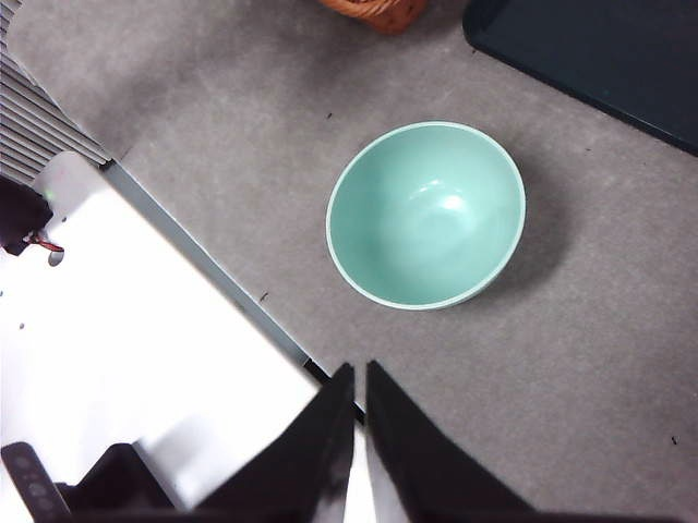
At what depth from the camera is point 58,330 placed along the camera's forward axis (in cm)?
43.1

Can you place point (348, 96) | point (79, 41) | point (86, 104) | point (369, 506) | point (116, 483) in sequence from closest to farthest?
1. point (369, 506)
2. point (116, 483)
3. point (348, 96)
4. point (86, 104)
5. point (79, 41)

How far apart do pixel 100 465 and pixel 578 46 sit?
0.452 m

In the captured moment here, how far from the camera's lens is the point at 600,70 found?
0.334 meters

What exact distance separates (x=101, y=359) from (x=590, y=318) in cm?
36.9

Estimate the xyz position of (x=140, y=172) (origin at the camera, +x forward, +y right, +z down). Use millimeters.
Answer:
(458, -202, -81)

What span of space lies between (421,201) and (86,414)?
31.3cm

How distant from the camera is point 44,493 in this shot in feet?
0.851

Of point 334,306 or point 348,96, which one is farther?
point 348,96

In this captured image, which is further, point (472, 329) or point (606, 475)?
point (472, 329)

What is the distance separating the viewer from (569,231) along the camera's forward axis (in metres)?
0.313

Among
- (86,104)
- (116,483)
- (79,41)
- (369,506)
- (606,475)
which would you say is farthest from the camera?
(79,41)

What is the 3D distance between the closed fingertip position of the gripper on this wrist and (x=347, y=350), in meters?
0.219

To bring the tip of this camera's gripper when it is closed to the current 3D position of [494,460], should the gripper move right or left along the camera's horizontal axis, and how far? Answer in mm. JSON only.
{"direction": "right", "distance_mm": 79}

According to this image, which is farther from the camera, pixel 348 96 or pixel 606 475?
pixel 348 96

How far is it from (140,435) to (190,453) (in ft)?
0.158

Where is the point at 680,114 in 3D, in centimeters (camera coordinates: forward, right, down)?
(30.8, 20.1, -9.1)

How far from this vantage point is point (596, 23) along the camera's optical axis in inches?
13.61

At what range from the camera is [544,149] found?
1.099ft

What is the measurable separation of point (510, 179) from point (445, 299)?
0.082 m

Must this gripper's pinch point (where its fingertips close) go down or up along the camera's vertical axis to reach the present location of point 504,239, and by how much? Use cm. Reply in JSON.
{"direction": "up", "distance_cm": 4.3}

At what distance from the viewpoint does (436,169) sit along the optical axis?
33.7 cm

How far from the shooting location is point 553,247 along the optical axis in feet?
1.029

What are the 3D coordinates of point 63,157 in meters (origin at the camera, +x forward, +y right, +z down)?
(0.497, -0.296, -0.104)

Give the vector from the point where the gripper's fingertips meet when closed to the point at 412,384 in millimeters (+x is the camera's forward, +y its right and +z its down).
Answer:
(194, 35, 51)

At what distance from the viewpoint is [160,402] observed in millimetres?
375

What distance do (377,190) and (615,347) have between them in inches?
6.86
